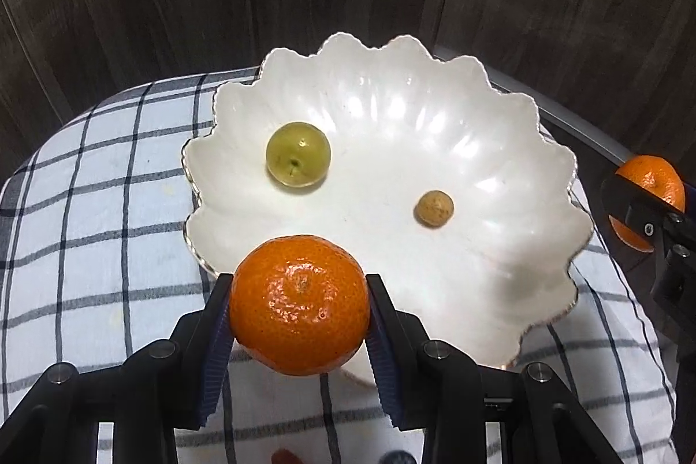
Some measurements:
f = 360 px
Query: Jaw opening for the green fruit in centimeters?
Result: 4.6
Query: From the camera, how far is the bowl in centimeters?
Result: 30.6
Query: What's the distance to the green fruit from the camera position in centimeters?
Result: 24.6
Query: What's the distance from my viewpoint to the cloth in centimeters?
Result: 23.5
